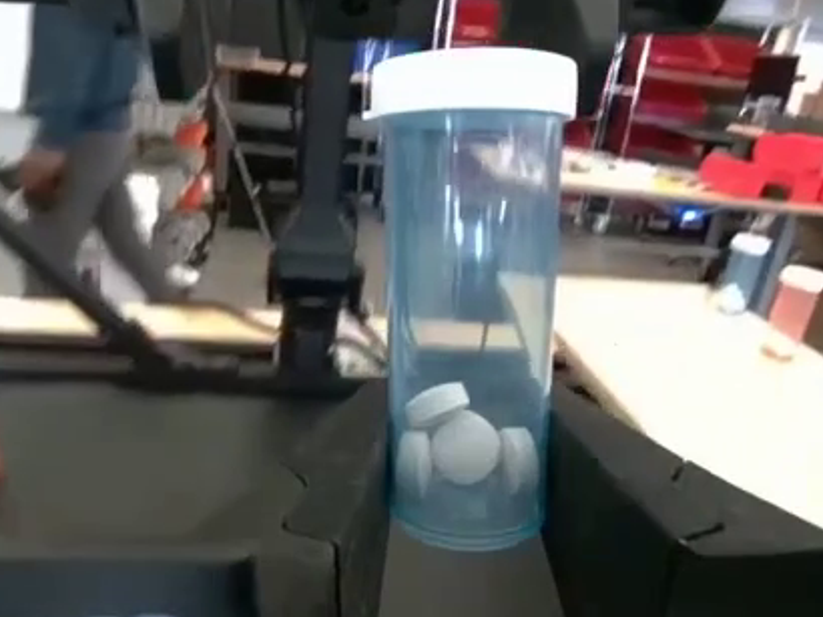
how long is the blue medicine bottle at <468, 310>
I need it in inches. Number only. 2.6
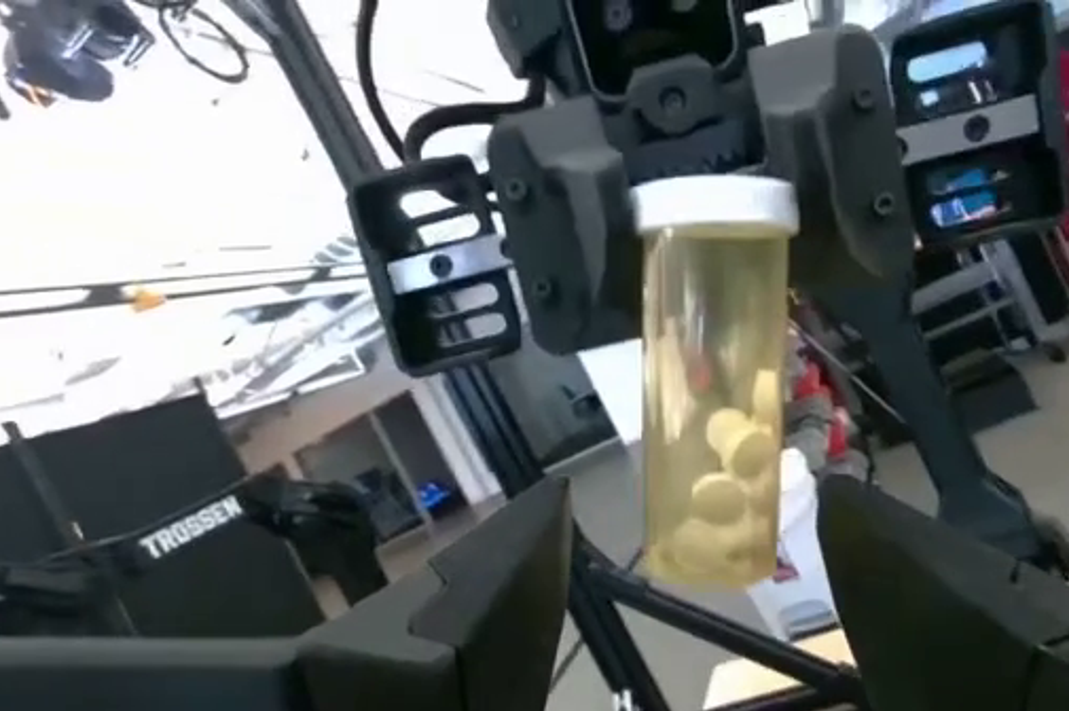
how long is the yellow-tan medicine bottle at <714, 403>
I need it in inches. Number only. 2.5
